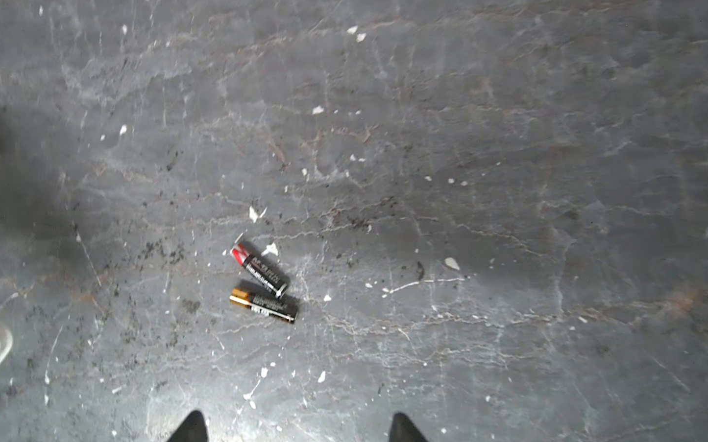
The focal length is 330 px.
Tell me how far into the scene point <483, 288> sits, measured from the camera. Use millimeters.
In camera coordinates, point <483, 288> has a depth of 209 mm.
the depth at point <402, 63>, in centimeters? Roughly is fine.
From the viewpoint of this photo, point <402, 63> is 22 cm away.
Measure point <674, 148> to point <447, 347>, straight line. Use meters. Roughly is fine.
From point <674, 148> to point <447, 347> it is 0.17 m.
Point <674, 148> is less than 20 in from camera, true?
Yep
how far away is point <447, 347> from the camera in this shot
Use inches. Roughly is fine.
Point <447, 347> has a depth from the camera of 8 in.
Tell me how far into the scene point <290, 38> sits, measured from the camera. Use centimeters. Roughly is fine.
From the viewpoint of this photo, point <290, 38> is 22 cm away.
